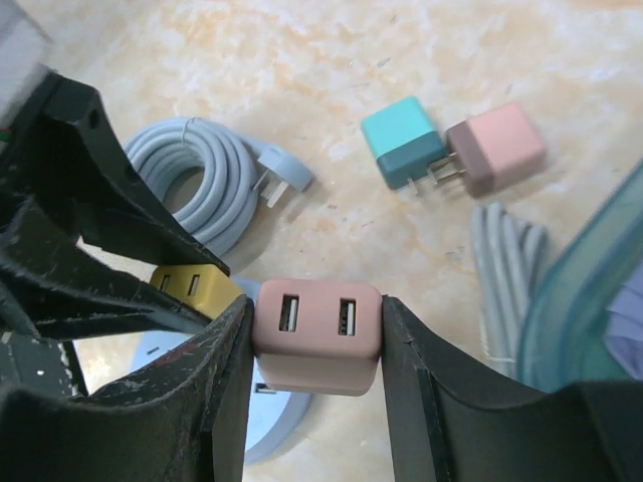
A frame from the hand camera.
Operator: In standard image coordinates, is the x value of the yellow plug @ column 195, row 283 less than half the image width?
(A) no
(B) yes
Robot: B
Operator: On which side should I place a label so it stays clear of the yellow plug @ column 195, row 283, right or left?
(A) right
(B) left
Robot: A
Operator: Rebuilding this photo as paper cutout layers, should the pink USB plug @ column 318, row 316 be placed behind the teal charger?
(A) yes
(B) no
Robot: B
